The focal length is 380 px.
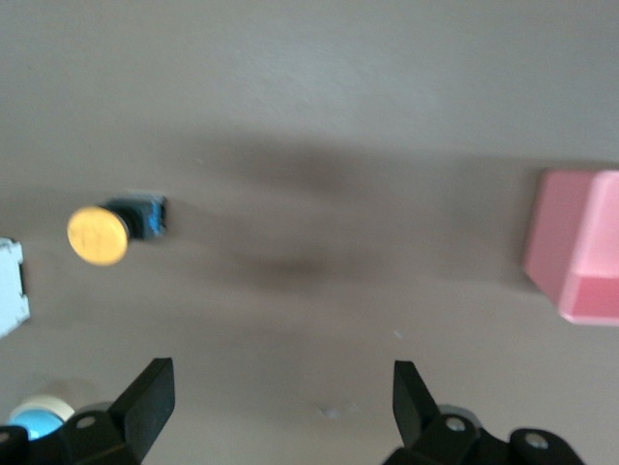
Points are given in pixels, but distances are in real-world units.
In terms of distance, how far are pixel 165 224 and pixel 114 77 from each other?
0.404 feet

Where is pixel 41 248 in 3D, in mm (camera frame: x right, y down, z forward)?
(-244, 13, 334)

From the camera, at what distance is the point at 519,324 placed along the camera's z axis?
13.84 inches

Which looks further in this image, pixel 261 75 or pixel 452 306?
pixel 452 306

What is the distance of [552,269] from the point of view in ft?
0.941

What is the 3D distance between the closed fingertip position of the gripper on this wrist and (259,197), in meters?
0.183

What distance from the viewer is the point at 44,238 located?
33.1cm

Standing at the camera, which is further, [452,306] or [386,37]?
[452,306]

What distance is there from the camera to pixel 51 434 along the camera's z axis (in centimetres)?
10.7

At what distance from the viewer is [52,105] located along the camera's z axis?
29.8cm

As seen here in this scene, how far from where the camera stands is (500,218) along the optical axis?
1.058ft

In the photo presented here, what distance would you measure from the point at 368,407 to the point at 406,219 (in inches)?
7.82

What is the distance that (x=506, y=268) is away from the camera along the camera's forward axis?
0.336 metres

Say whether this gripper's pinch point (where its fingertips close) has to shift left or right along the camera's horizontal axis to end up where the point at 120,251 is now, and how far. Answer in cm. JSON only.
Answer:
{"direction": "left", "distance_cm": 11.9}

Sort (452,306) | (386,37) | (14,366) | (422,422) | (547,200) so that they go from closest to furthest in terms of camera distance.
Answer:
(422,422), (386,37), (547,200), (452,306), (14,366)

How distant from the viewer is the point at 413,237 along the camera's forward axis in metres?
0.328

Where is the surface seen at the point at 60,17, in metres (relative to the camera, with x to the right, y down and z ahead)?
(-0.190, -0.163, 0.280)

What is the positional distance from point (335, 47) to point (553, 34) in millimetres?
166

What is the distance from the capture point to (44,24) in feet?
0.925

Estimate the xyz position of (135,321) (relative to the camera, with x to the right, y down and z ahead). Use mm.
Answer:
(-167, 83, 354)

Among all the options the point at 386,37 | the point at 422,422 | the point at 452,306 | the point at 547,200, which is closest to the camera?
the point at 422,422

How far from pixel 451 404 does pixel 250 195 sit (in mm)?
288

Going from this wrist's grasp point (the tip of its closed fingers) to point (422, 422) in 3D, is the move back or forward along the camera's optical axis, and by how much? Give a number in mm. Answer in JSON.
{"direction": "back", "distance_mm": 50}

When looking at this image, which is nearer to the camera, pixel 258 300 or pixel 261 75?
pixel 261 75

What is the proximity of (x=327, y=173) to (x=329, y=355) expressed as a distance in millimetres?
174

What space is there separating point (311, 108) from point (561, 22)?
197mm

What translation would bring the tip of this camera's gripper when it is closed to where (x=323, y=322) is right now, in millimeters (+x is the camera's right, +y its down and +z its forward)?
(22, 23, 188)
